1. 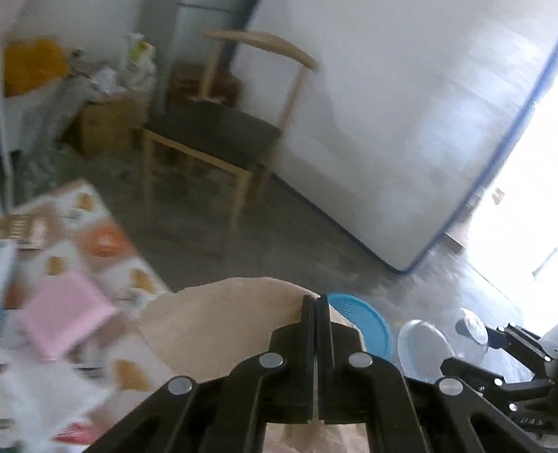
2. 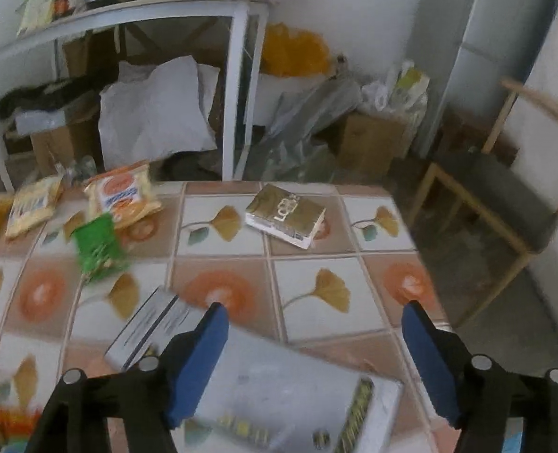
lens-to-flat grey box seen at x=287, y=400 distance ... 16.4 centimeters
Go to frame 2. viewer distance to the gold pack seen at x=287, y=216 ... 30.3 centimeters
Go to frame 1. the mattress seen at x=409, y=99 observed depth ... 101.2 centimeters
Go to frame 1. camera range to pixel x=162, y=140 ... 81.5 centimeters
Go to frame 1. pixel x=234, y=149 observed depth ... 84.7 centimeters
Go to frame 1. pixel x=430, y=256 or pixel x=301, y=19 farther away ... Pixel x=430, y=256
